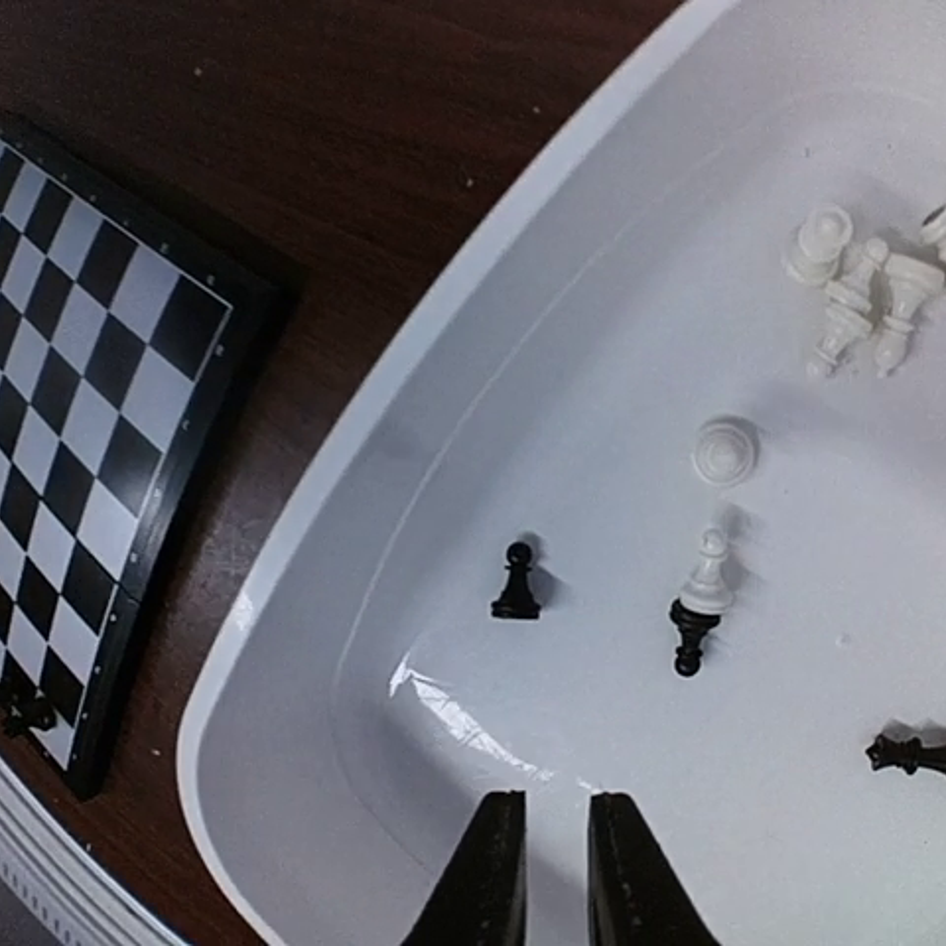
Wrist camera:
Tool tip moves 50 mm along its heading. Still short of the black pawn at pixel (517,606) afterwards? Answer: yes
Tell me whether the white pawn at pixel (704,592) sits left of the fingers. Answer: no
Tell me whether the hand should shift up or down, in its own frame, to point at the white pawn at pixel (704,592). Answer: down
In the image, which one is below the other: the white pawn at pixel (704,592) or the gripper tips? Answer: the gripper tips
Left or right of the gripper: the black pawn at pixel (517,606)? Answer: left
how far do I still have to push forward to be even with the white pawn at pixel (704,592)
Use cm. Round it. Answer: approximately 10 cm
